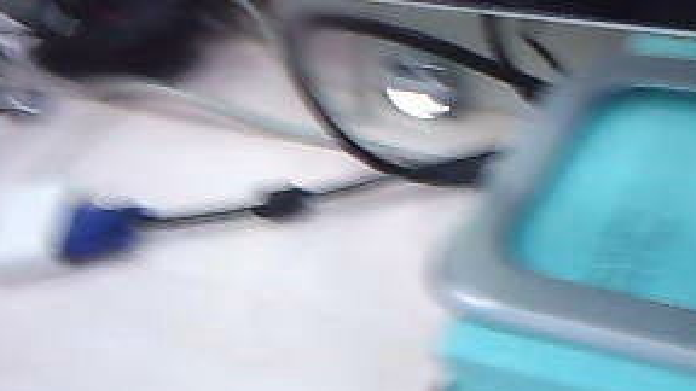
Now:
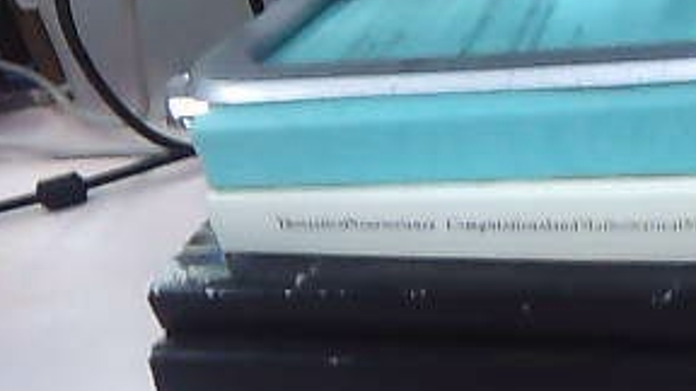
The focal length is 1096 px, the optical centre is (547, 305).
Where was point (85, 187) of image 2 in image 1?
[304, 197]
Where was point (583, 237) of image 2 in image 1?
out of view
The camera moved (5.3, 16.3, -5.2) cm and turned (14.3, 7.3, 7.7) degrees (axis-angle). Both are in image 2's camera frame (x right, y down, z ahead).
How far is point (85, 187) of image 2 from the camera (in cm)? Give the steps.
Same point in image 1: (304, 197)
Lens distortion: small
Corrected for the turn = (304, 197) rotated by (-14.3, -7.3, -7.7) degrees = (155, 518)
Parallax in y = 518 - 187 = 331 px
Pixels from centre = 518 - 305 = 213 px
Depth = (focal length · move down - pixels from centre · move ahead) / parallax = (1096 · 16.3 - 213 · (-5.2)) / 331 = (17864.8 - (-1107.6)) / 331 = 18972.4 / 331 = 57.3 cm
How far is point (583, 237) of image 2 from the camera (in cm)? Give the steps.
Same point in image 1: out of view, so can't triangulate
Estimated depth ≈ 34.7 cm
